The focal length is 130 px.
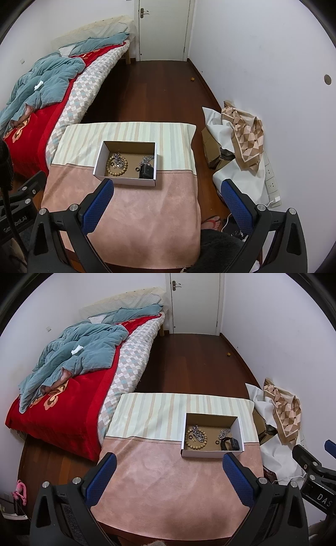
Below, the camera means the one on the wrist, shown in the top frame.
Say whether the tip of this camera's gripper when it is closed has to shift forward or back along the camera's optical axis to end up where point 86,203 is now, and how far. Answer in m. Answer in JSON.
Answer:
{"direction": "back", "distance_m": 0.060}

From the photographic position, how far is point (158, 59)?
6.634 feet

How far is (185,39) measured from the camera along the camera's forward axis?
1688mm

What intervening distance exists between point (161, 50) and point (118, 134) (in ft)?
6.91

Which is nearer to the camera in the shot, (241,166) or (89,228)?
(89,228)

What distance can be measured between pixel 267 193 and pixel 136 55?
8.396 ft

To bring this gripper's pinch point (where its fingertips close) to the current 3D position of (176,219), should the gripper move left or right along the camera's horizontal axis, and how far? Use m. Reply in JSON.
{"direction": "right", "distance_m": 0.026}

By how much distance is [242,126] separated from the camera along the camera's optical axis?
2.470 feet

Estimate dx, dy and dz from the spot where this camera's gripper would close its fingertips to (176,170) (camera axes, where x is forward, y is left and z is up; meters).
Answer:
(0.293, -0.031, -0.054)

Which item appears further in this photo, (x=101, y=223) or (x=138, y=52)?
(x=138, y=52)

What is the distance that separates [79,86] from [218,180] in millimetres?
1083

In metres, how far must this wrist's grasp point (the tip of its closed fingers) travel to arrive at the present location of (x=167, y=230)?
0.28

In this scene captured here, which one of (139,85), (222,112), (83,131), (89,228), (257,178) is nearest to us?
(89,228)

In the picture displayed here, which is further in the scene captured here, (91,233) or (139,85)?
(139,85)

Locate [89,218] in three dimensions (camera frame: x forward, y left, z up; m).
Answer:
(0.063, 0.051, -0.049)

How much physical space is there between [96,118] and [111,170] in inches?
36.83

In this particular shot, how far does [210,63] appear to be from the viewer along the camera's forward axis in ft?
4.04

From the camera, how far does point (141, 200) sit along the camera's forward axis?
1.172 ft

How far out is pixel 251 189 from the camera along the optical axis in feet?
2.02

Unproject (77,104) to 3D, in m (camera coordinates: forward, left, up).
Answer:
(0.582, 0.505, 0.219)

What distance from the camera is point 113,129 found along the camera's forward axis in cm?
49.9

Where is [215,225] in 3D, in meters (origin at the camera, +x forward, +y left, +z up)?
(0.639, -0.300, -0.506)

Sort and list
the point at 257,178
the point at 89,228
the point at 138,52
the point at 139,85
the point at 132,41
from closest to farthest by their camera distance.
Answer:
1. the point at 89,228
2. the point at 257,178
3. the point at 139,85
4. the point at 132,41
5. the point at 138,52

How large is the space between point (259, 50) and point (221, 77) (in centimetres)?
59.8

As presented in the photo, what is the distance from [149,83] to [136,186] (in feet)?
4.75

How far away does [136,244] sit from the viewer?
277 millimetres

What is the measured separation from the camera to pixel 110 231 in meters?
0.29
